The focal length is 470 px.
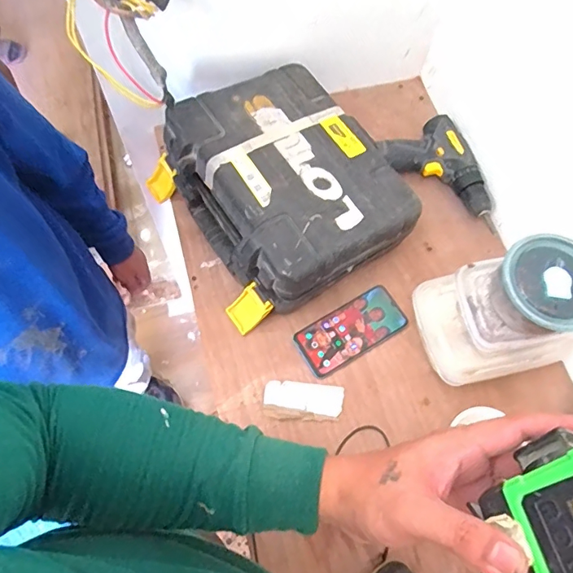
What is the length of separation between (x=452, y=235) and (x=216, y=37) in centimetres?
48.0

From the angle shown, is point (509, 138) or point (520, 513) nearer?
point (520, 513)

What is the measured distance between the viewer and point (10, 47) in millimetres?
1677

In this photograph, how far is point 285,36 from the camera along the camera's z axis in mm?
762

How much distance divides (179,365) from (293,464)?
1.19m

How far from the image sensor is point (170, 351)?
4.879 feet

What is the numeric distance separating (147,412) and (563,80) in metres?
0.84

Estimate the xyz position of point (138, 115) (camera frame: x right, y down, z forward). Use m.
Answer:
(-0.247, -0.286, 0.794)

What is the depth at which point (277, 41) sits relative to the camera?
2.503ft

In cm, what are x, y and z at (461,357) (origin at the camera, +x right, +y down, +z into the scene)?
(22.9, 9.3, 62.1)

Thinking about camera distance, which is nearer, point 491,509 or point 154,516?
point 491,509

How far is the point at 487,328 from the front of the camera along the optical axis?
0.57 m

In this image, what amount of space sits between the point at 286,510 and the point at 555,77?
32.25 inches

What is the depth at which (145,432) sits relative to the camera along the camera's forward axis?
34.1 centimetres

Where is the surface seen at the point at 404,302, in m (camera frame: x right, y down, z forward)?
(0.177, 0.024, 0.714)

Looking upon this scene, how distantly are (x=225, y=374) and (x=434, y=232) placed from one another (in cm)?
40.4

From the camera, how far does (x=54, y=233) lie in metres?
0.55

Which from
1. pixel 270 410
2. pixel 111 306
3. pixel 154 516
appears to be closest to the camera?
pixel 154 516

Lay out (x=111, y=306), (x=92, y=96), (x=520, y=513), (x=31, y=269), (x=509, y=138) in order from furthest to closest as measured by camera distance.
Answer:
(x=92, y=96) → (x=509, y=138) → (x=111, y=306) → (x=31, y=269) → (x=520, y=513)

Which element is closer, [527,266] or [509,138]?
[527,266]

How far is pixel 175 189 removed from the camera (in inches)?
29.28

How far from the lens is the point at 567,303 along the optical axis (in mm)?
522

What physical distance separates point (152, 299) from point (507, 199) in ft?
3.75
